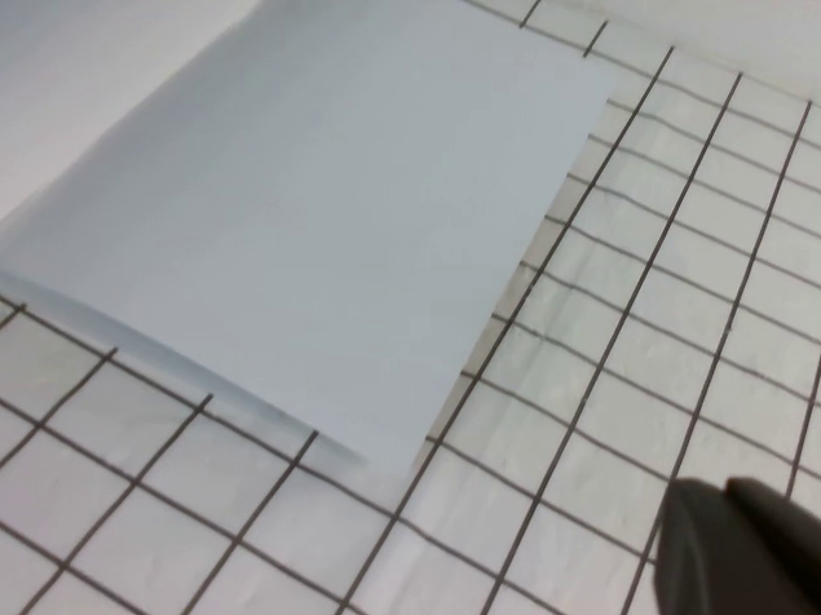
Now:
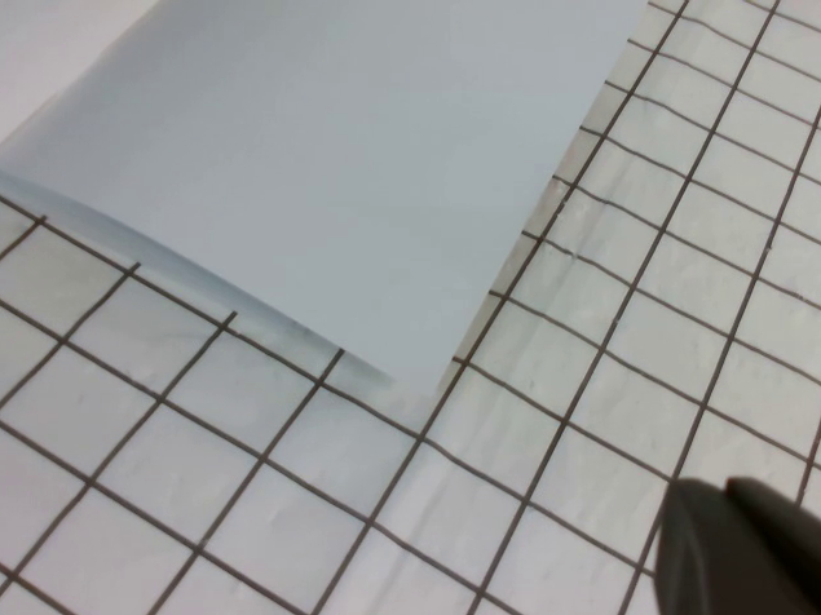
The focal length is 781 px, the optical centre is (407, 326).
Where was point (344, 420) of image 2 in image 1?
[319, 500]
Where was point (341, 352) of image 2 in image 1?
[316, 433]
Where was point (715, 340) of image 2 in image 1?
[681, 418]
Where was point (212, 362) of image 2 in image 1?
[188, 444]
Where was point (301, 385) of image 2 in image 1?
[276, 466]
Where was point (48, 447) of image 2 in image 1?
[22, 531]
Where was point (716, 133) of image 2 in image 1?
[675, 221]
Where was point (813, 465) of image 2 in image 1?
hidden
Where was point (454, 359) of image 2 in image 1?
[427, 439]
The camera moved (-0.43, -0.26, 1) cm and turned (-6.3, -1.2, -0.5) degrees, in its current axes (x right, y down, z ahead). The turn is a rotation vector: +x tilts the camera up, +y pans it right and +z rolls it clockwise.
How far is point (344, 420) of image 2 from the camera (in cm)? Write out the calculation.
Same point in image 1: (319, 500)
Lens distortion: small
With the camera's turn undone = (319, 500) rotated by (6.3, 1.2, 0.5) degrees = (336, 411)
Disparity in y = 411 - 420 = -9 px, too small to triangulate
Depth ≈ 31.1 cm
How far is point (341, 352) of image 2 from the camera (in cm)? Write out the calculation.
Same point in image 1: (316, 433)
Lens distortion: small
With the camera's turn undone = (316, 433) rotated by (6.3, 1.2, 0.5) degrees = (333, 346)
Disparity in x = 333 - 341 = -8 px, too small to triangulate
Depth ≈ 32.6 cm
